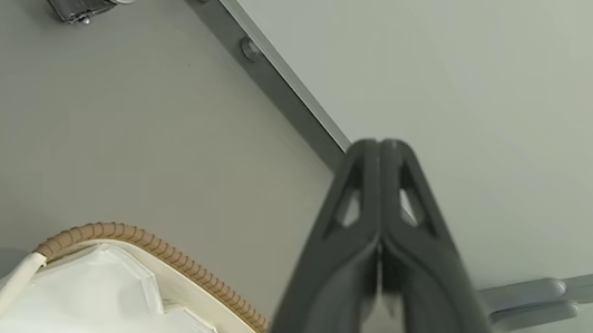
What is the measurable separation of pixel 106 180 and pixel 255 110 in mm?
252

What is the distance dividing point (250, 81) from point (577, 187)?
47.1 centimetres

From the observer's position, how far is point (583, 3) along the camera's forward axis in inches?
20.54

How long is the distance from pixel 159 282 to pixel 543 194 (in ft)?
1.731

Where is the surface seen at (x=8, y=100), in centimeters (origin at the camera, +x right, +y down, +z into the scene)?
(-25.8, -6.0, 51.9)

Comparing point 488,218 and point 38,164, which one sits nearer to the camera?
point 38,164

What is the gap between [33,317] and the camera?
41.9 centimetres

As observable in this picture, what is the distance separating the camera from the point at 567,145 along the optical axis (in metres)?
0.653

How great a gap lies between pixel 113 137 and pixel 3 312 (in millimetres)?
295

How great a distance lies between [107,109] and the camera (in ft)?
1.937

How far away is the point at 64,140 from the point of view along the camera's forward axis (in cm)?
54.9

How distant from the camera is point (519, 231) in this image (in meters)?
0.788

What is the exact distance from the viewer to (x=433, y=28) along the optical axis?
601 millimetres

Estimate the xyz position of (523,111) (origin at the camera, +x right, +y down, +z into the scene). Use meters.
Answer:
(0.279, -0.067, 0.640)

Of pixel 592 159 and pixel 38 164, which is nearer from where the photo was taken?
pixel 38 164

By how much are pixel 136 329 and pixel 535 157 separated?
51.2 cm

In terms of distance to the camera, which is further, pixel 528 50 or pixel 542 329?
pixel 542 329

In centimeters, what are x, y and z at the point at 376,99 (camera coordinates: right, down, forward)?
(10.5, -8.8, 70.1)

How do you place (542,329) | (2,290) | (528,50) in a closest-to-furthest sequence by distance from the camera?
(2,290)
(528,50)
(542,329)

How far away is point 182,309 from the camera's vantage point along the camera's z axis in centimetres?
46.1

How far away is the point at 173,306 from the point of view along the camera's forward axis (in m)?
0.460

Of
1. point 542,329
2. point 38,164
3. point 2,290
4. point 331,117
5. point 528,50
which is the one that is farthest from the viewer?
point 542,329

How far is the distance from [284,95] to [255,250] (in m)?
0.246
